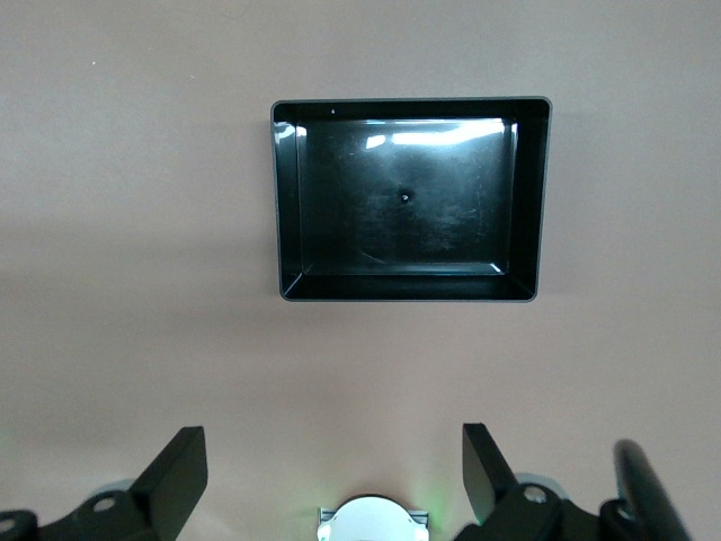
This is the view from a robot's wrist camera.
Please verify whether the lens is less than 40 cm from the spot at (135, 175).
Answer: no
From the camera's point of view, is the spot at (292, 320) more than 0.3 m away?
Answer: yes
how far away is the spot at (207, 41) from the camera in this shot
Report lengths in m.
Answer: I'd say 0.585 m.
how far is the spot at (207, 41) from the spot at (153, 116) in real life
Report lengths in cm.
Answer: They're about 12.9 cm apart.
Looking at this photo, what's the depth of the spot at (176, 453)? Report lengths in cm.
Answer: Approximately 12.8 cm.
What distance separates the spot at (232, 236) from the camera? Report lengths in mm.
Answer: Around 646 mm.
